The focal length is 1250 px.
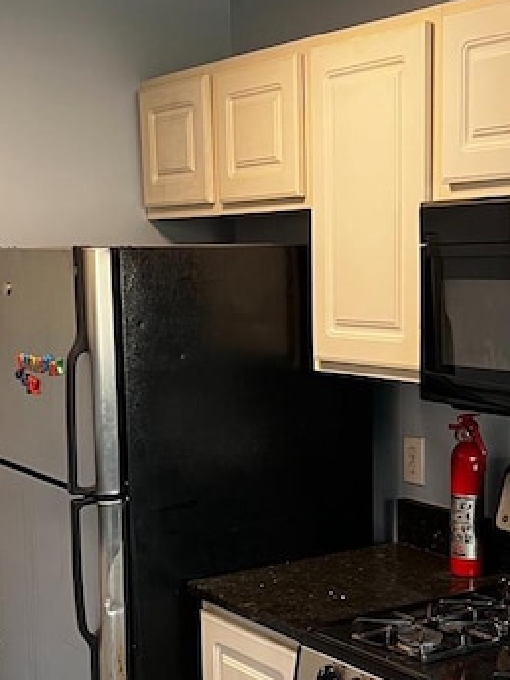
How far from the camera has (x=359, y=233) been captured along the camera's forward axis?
2.69 m

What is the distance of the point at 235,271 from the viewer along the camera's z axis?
9.56ft

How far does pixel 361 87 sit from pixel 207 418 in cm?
81

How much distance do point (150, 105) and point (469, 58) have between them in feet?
4.24

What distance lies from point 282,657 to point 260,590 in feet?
0.83

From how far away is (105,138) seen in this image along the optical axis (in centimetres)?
352

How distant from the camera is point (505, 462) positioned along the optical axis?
2825 millimetres

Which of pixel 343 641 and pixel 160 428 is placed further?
pixel 160 428

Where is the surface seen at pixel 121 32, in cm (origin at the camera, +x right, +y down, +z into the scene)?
(-37, -84, 354)

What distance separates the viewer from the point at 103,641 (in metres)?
2.80

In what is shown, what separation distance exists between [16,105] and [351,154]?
1.13 meters

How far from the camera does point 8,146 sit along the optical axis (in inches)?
134

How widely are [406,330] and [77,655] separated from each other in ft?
3.62

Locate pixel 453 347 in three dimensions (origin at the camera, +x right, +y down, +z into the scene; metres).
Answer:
(0.38, 0.02, 2.41)

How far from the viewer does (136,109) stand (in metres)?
3.56

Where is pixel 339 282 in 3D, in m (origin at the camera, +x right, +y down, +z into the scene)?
(0.19, -0.12, 2.77)

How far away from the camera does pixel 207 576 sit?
2892 millimetres

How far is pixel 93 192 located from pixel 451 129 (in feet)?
4.48

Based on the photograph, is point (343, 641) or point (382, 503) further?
point (382, 503)

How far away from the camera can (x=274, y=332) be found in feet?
9.78
